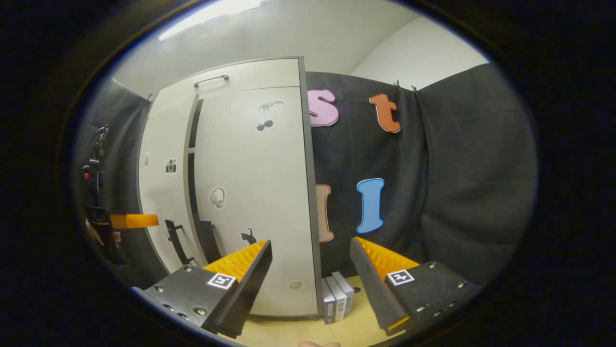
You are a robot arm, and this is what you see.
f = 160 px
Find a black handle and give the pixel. (211, 79)
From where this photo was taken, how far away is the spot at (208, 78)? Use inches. 11.5
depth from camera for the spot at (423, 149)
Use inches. 26.9
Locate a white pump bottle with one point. Not in the image
